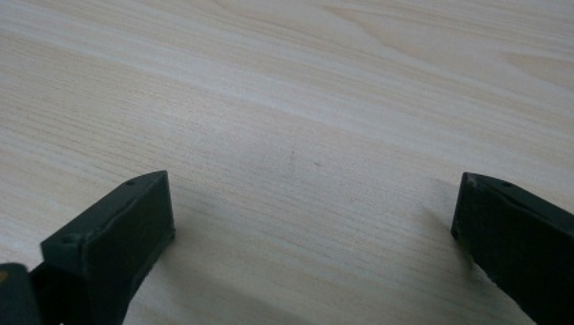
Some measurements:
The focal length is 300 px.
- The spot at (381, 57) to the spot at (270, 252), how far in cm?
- 10.0 centimeters
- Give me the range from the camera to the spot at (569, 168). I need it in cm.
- 10.9 centimeters
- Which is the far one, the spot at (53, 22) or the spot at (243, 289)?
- The spot at (53, 22)
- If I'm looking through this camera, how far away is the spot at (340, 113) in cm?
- 12.1 centimeters
